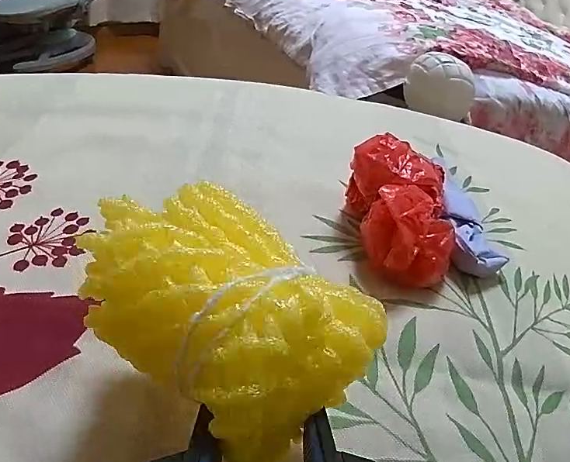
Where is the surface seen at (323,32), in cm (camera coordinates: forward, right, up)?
(65.5, 5.7, 29.0)

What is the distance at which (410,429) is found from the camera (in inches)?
5.55

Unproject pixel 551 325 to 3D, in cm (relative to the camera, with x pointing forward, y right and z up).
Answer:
(19.6, 12.5, -4.0)

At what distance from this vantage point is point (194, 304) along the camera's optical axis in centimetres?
9.5

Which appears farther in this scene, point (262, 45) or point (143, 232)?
point (262, 45)

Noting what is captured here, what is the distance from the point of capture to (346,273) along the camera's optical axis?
19.7cm

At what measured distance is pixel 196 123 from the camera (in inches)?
11.30

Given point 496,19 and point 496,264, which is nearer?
point 496,264

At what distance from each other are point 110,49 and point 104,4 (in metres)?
0.38

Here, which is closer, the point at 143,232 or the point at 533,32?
the point at 143,232

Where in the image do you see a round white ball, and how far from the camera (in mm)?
[441, 78], 541 mm

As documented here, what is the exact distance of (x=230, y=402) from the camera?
0.09 metres

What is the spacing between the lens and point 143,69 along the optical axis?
2.09 m

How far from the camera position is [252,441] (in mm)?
90

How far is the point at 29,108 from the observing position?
0.933ft

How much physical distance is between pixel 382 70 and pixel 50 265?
0.53m

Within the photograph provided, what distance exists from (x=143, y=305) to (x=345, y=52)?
0.59 meters

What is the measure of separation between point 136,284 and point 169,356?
0.69 inches
